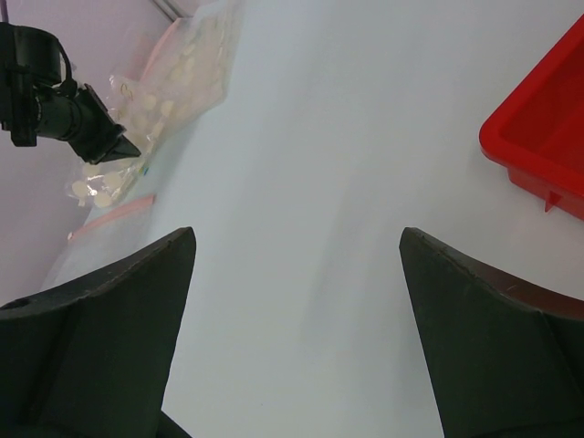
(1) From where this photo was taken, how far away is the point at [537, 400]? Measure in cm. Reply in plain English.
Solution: Looking through the camera, the point at [537, 400] is about 7.0cm away.
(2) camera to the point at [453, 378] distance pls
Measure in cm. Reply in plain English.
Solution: The camera is separated from the point at [453, 378] by 10.4cm.
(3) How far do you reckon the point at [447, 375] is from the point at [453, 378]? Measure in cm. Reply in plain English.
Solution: The point at [447, 375] and the point at [453, 378] sit about 0.4cm from each other.
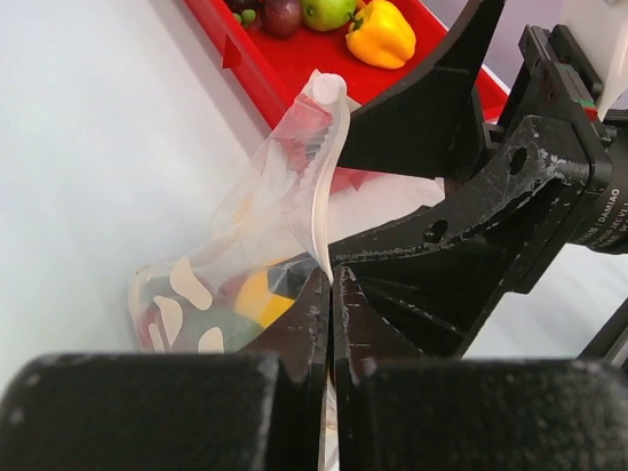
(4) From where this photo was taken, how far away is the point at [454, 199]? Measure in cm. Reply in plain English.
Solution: Looking through the camera, the point at [454, 199] is about 14.4cm away.
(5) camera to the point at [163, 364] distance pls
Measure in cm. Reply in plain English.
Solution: The camera is separated from the point at [163, 364] by 3.5cm.
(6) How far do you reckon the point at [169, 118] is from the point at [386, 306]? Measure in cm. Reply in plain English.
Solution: The point at [169, 118] and the point at [386, 306] sit about 39.4cm from each other.
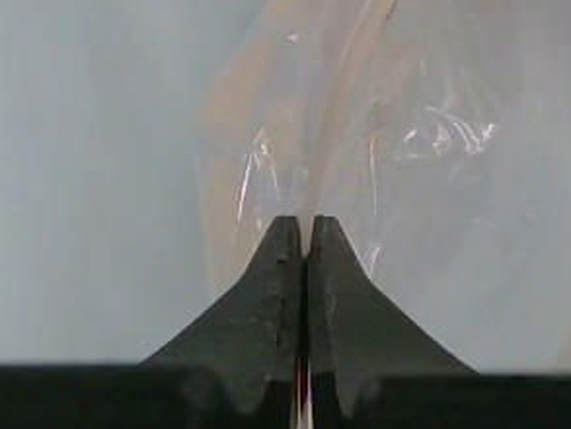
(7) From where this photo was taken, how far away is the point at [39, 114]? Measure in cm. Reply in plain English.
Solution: Looking through the camera, the point at [39, 114] is about 38.3cm away.
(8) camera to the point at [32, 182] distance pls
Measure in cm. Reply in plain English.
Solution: The camera is separated from the point at [32, 182] by 37.9cm.
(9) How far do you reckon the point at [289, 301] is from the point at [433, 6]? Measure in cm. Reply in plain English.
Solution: The point at [289, 301] and the point at [433, 6] sit about 26.6cm from each other.
